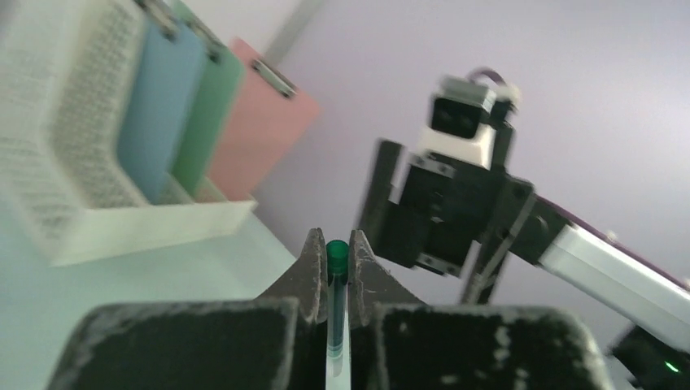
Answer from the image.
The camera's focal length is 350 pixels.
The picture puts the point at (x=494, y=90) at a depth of 26.0 cm.
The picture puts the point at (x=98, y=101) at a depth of 48.9 cm.
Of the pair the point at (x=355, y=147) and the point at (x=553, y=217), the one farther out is the point at (x=355, y=147).
